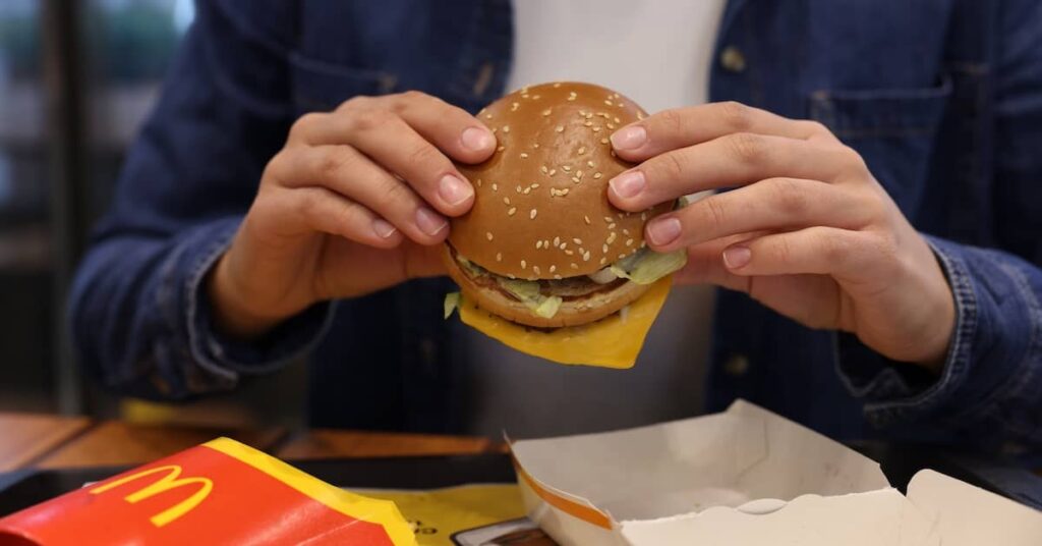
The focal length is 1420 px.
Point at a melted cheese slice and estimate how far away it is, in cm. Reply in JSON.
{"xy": [578, 338], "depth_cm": 58.3}
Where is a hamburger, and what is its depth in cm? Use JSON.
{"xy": [553, 214], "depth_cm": 56.6}
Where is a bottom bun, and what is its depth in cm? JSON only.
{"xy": [527, 317], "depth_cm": 58.4}
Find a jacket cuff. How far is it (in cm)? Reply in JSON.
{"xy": [960, 360], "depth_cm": 63.1}
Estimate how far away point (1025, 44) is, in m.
0.727
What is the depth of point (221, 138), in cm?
78.7
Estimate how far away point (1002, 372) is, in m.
0.646
